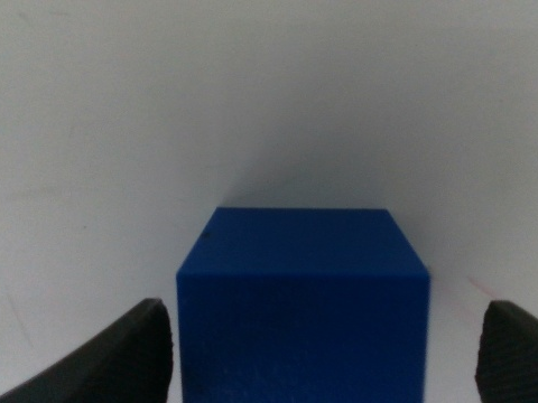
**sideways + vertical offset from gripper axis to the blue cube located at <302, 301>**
left 0.6cm, up 1.3cm

